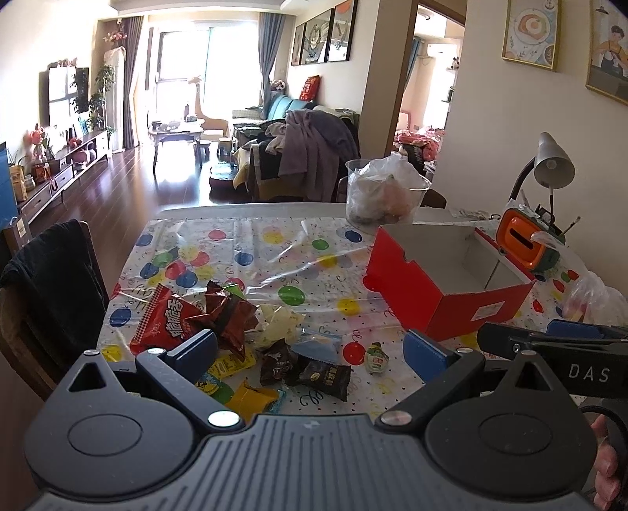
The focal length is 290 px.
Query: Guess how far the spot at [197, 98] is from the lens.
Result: roughly 3.87 m
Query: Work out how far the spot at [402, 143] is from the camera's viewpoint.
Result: roughly 3.58 m
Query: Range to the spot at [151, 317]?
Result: roughly 0.35 m
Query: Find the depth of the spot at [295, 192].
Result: roughly 2.25 m
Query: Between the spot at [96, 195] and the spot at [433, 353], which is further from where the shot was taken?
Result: the spot at [96, 195]
